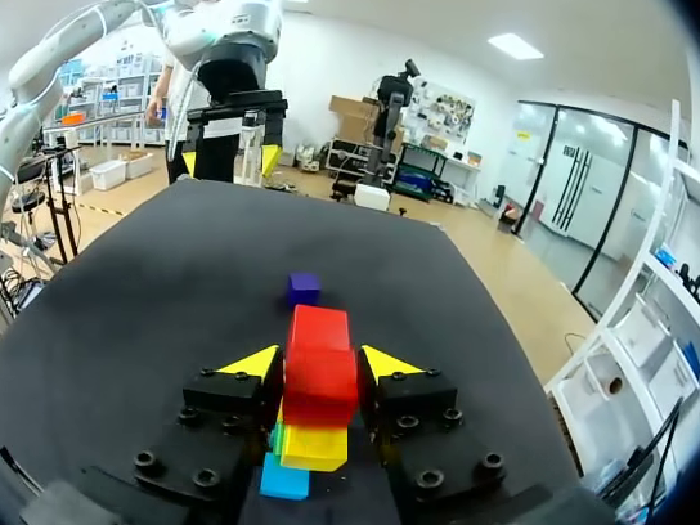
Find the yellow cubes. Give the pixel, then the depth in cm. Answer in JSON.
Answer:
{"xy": [315, 443], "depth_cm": 10.9}

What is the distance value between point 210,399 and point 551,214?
4.337m

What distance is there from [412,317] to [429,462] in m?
0.311

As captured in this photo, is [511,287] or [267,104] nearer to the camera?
[267,104]

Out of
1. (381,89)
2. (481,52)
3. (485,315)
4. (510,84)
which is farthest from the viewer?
(510,84)

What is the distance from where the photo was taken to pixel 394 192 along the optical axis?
3811 mm

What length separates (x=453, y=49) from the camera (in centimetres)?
304.0

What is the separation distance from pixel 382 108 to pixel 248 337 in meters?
2.462

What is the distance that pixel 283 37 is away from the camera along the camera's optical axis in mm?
2929

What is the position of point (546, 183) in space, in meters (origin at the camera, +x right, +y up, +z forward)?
(2.996, 1.144, 3.203)

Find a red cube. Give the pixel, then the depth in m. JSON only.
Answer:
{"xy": [319, 382], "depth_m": 0.101}

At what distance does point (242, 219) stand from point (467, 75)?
14.992 feet

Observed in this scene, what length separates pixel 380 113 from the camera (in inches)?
86.99

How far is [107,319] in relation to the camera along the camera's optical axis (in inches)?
7.88

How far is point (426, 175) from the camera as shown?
150.71 inches

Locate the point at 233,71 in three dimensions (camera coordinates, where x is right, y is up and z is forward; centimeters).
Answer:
(-12.9, 21.8, 23.3)

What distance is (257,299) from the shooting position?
1.012 feet

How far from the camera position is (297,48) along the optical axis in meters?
3.041

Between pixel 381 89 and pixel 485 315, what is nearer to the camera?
pixel 485 315
